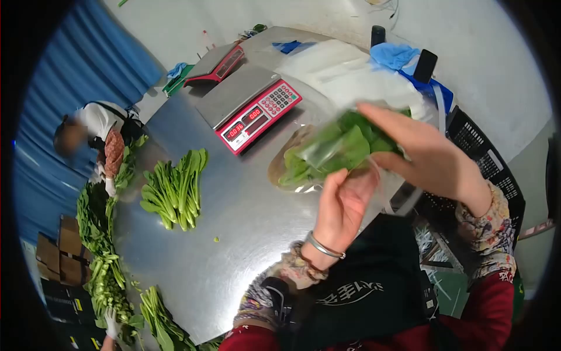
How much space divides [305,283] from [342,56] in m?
0.817

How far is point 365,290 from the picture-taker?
24.9cm

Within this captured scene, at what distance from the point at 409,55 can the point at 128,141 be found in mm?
1648

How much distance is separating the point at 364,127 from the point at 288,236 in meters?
0.328

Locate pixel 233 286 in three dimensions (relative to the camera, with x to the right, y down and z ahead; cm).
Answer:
(-14.7, 30.2, 41.7)

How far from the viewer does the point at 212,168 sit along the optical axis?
0.600m

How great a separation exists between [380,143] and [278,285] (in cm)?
25.1

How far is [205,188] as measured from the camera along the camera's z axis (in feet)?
1.861

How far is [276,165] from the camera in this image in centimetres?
52.4

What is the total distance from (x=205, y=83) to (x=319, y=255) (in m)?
1.069

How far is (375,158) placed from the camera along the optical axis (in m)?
0.168

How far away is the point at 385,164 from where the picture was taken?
0.165 meters

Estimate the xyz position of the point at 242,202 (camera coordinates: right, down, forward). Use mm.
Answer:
(-127, 72, 513)

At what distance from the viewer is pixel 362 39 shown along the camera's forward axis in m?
0.638

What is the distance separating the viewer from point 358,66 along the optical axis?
58.8 centimetres

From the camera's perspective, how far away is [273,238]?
45.1 cm

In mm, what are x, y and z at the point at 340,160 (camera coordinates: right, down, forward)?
(76, -25, 243)
